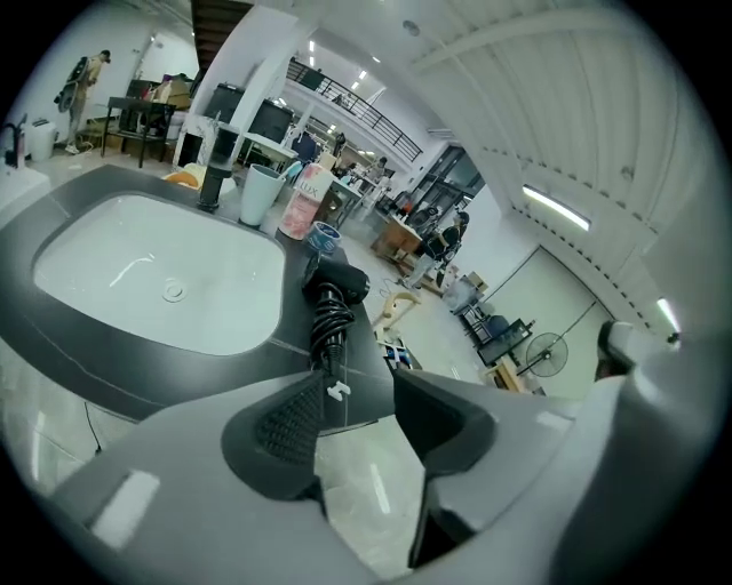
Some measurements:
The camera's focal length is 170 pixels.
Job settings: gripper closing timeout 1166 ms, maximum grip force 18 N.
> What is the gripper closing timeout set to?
1166 ms
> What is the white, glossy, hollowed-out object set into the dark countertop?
It is a sink basin.
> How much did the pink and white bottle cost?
The photo can't show its price.
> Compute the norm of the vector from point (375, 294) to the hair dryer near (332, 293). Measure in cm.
186.8 cm.
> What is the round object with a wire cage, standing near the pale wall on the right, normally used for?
It is a fan, used to move air and keep people cool.
